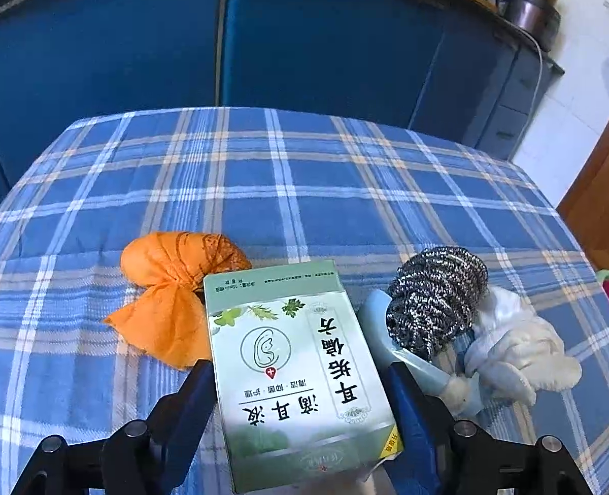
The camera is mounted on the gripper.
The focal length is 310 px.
Point (x=117, y=137) has a depth from the camera of 0.246 meters.
The segment joining point (x=418, y=367) and point (x=399, y=135) has a length of 0.264 meters.
In the real scene, point (x=203, y=166) and point (x=117, y=137) are separated by 0.113 meters, point to point.
From point (x=440, y=421) to point (x=556, y=224) it is 0.311 meters.
In this photo, of point (x=440, y=421) and point (x=399, y=135), the more distant one is point (x=399, y=135).
